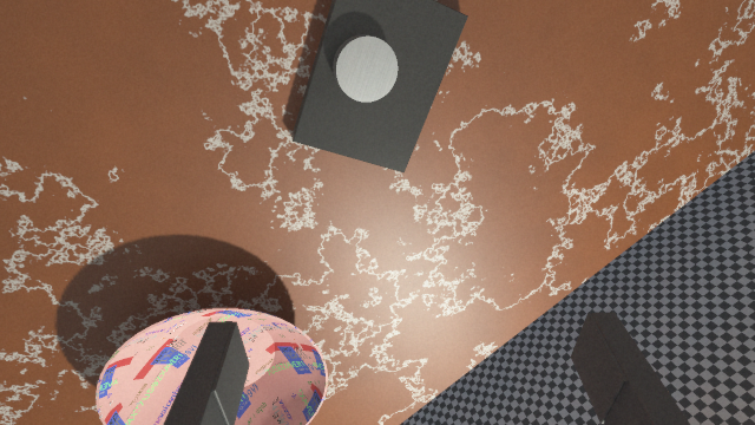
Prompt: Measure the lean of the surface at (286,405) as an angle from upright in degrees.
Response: ~43°

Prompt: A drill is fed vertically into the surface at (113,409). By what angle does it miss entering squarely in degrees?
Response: ~53°

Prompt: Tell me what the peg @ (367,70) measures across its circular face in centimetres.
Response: ~4 cm

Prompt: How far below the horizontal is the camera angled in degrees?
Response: ~60°

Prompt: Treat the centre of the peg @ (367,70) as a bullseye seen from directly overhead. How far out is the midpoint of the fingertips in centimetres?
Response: ~6 cm

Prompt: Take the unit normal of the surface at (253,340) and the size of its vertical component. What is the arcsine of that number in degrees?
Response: ~90°

